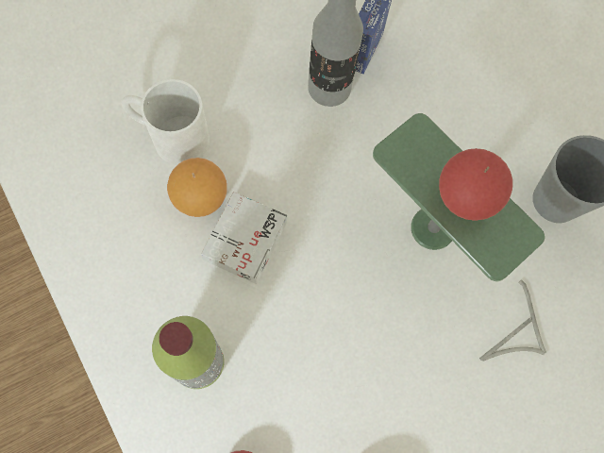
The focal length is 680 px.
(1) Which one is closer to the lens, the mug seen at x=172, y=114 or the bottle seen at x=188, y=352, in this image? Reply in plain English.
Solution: Going with the bottle.
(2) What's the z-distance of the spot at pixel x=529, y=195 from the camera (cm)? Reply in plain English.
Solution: That's 89 cm.
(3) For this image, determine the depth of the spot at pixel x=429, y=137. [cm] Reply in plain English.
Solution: It's about 77 cm away.
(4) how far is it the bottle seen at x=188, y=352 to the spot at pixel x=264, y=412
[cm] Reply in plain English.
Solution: 19 cm or so.
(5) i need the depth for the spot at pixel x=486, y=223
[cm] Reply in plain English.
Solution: Looks like 74 cm.
